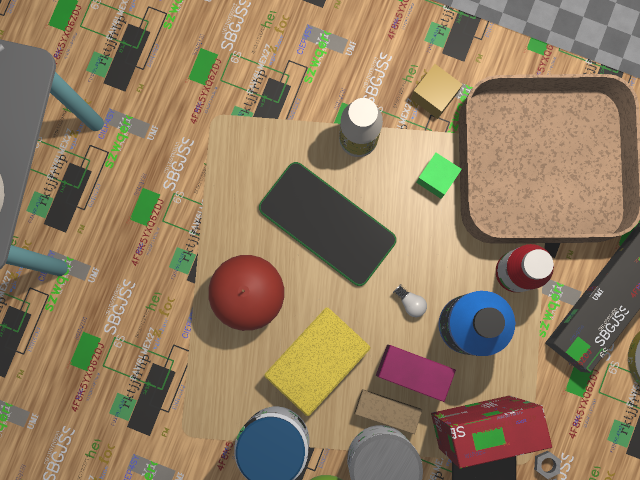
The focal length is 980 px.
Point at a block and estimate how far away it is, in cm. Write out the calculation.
Pixel: (415, 373)
Endpoints: (381, 359), (449, 385)
Apparent size = √((449 - 381)² + (385 - 359)²) = 73 px
Actual size ≈ 7.8 cm
Depth = focal length · actual size / apparent size = 980 · 7.8 / 73 = 104.7 cm
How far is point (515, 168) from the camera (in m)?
1.13
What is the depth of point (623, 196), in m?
1.12
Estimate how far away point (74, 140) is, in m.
1.14
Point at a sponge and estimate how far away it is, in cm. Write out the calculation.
Pixel: (317, 361)
Endpoints: (286, 395), (349, 327)
Apparent size = √((349 - 286)² + (395 - 327)²) = 93 px
Actual size ≈ 10.2 cm
Depth = focal length · actual size / apparent size = 980 · 10.2 / 93 = 107.5 cm
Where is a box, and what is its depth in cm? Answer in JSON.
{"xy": [491, 430], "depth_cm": 93.6}
